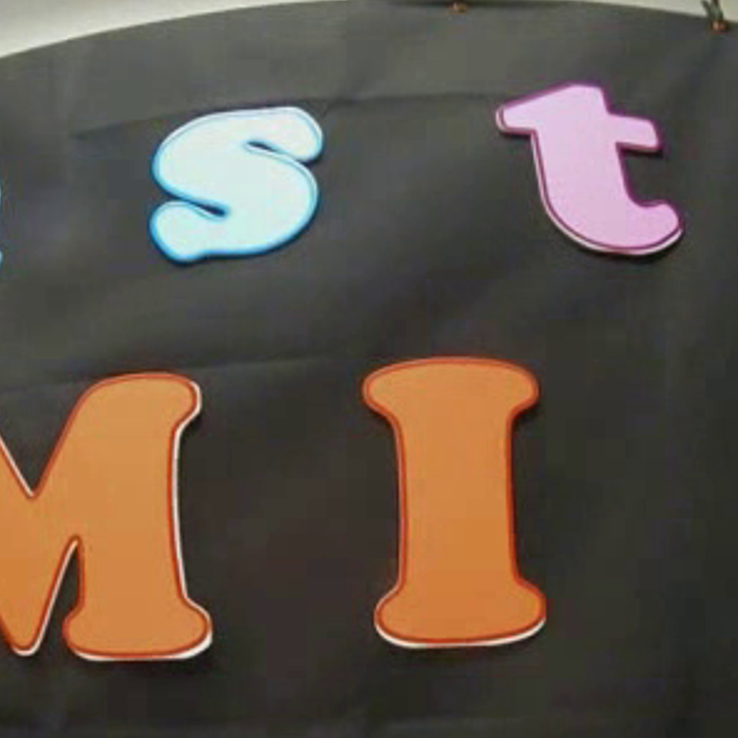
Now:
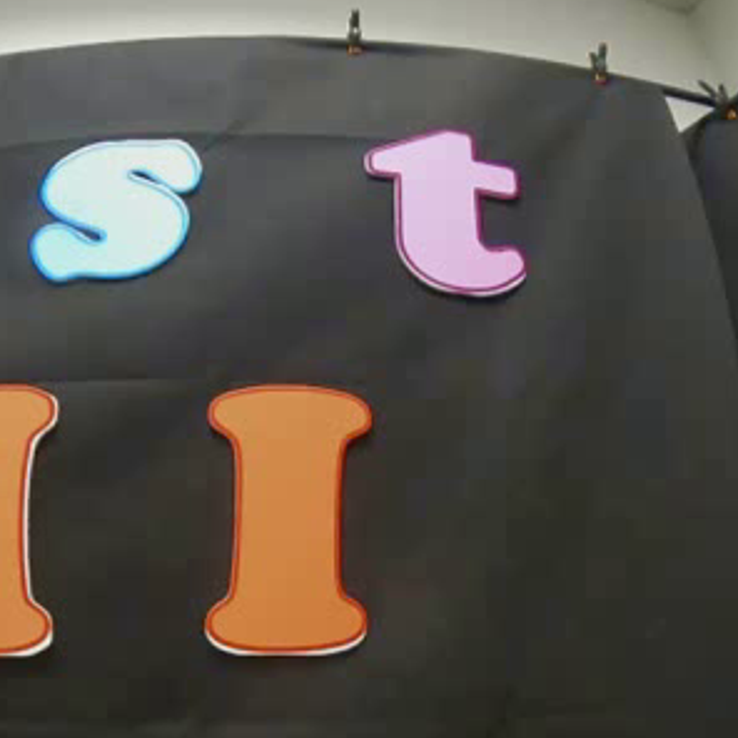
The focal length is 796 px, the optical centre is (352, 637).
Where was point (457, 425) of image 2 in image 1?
[627, 393]
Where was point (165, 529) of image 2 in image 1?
[325, 518]
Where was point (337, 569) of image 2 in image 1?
[512, 552]
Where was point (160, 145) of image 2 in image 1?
[274, 114]
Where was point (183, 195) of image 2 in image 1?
[307, 164]
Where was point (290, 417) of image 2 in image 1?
[450, 392]
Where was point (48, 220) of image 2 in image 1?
[165, 199]
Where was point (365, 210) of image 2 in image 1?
[503, 170]
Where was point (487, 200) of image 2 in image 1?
[630, 154]
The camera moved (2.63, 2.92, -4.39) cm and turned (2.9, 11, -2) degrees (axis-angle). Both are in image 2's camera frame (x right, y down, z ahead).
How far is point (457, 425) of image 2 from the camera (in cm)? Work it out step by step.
In image 1: (627, 393)
Lens distortion: too large to triangulate
Depth by eye: about 78.0 cm
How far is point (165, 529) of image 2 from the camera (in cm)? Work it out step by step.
In image 1: (325, 518)
Lens distortion: too large to triangulate
Depth by eye: about 72.9 cm
